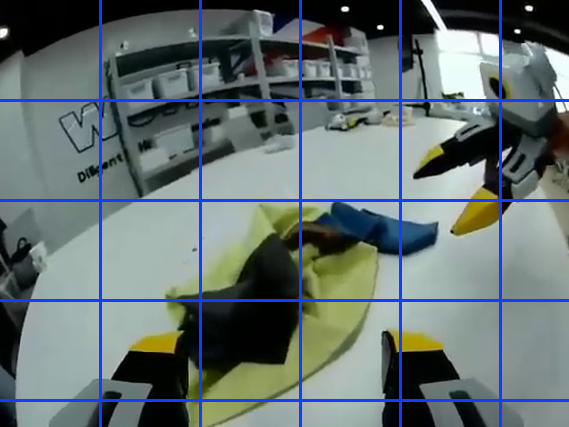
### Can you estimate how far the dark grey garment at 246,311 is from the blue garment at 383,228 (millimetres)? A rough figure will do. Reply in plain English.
My estimate is 211 millimeters.

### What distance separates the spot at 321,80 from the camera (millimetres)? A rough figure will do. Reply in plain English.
Looks like 3290 millimeters.

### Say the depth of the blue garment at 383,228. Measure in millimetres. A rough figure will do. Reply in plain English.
I'd say 298 millimeters.

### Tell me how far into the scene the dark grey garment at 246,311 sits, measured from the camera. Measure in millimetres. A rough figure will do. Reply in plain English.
It's about 191 millimeters away.

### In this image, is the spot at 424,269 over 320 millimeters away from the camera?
No

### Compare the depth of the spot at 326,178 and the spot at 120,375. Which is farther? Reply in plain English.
It would be the spot at 326,178.

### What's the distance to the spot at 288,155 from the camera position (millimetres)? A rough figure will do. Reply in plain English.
The depth is 858 millimeters.

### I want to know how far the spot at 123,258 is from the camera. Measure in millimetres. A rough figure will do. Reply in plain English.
It's about 399 millimeters away.

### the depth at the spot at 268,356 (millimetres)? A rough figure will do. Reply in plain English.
Maybe 181 millimeters.

